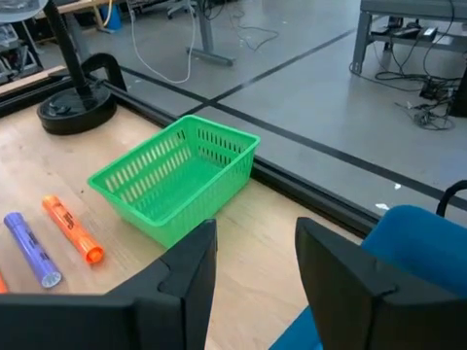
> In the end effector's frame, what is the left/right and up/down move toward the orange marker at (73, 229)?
In its own frame, the gripper should go toward the orange marker at (73, 229) by 6.5 in to the left and 4.3 in down.
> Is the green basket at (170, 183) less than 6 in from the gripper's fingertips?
no
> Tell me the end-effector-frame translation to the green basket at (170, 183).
The hand-frame displacement from the fingertips to the green basket at (170, 183) is 3.0 in to the left, 3.4 in down and 10.2 in forward.
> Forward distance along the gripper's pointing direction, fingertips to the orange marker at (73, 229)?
The fingertips would draw level with the orange marker at (73, 229) after a forward move of 7.2 in.
